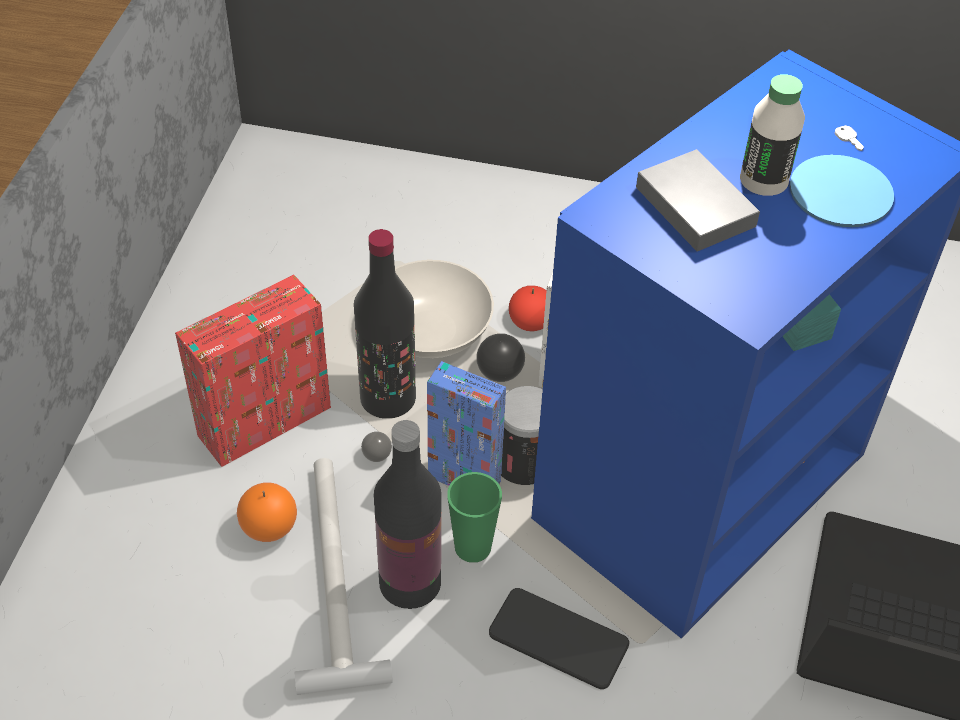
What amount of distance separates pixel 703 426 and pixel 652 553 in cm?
26.2

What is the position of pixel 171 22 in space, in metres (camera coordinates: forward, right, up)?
(1.885, -0.421, 0.460)

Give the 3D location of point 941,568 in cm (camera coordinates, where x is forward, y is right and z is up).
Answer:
(170.9, 57.0, -25.8)

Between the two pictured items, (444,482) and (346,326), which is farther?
(346,326)

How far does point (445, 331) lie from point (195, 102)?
0.505 meters

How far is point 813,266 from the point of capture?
52.12 inches

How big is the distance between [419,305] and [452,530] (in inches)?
16.44

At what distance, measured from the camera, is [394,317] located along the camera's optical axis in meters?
1.715

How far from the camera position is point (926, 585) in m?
1.692

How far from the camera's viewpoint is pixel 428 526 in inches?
61.02

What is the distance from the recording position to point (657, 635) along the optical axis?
165.3 centimetres

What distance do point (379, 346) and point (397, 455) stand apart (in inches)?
11.63

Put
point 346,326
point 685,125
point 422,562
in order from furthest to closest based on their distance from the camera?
point 346,326, point 422,562, point 685,125

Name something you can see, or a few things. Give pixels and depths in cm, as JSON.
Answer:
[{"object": "box", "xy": [464, 424], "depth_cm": 167.4}, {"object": "phone", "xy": [559, 638], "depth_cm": 163.8}]

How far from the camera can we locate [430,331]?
1.956 metres

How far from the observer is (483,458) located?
1706 mm

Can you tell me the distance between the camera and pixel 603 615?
5.475ft

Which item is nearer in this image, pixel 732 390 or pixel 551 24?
pixel 732 390
